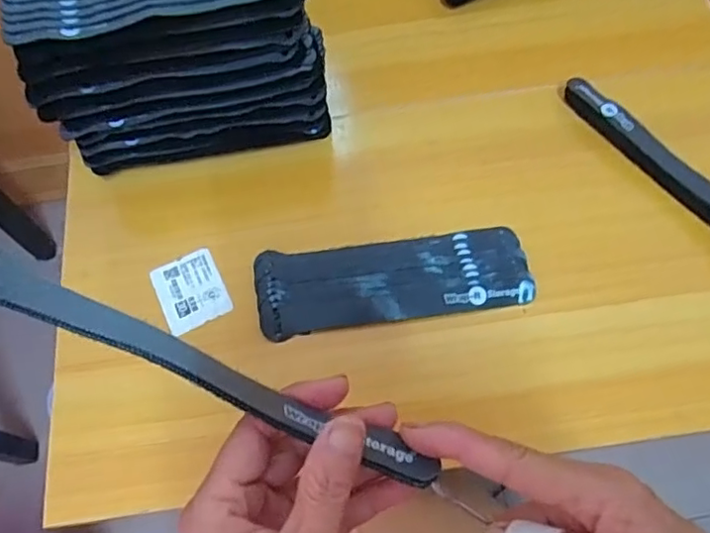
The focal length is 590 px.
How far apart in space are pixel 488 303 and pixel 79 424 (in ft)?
1.01

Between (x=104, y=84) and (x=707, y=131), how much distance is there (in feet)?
1.66

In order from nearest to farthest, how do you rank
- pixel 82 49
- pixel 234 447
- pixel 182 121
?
pixel 234 447
pixel 82 49
pixel 182 121

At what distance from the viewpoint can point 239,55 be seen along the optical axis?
0.42 meters

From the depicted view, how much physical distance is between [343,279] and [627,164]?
251 mm

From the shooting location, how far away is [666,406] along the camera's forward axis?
1.326 ft

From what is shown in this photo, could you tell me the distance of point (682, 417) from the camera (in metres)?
0.40

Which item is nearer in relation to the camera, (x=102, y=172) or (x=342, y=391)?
(x=342, y=391)

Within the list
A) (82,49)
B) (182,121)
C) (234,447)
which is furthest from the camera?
(182,121)

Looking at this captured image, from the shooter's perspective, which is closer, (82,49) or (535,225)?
(82,49)

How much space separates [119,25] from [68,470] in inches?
12.03

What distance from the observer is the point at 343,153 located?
1.645 feet

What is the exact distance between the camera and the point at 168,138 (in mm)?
465

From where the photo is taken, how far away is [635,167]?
484mm

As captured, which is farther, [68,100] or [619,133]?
[619,133]

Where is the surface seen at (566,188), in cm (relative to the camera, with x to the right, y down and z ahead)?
(17.0, -6.2, 48.0)

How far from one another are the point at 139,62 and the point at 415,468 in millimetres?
335

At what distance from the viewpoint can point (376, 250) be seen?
457mm

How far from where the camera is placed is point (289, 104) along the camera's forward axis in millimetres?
453

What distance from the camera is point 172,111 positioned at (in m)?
0.45

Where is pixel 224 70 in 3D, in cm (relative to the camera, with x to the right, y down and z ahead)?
(-9.5, -14.2, 42.4)

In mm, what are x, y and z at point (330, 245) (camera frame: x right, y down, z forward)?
(-20, -17, 460)

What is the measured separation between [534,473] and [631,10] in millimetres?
494
